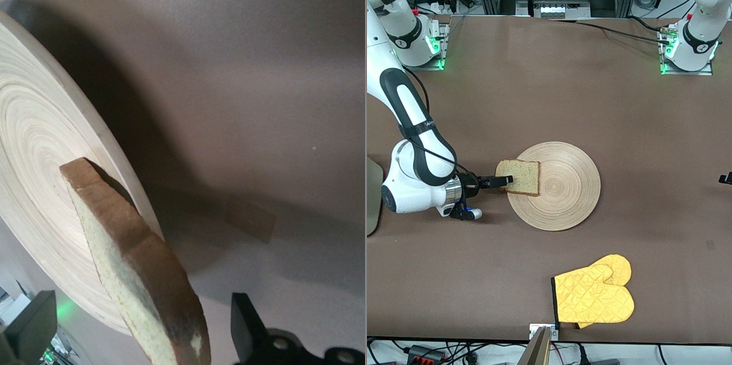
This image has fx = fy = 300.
Input: sideways move needed to align with the plate at (x=1, y=118) (inches)? Number only. Use signs: + is left.
Output: 5.8
Input: How far should the end effector advance along its axis to be level with the plate at (x=1, y=118) (inches)? Number only.
Output: 5.6
Input: gripper cam: up or down to line up with the plate at (x=1, y=118)?
Output: up
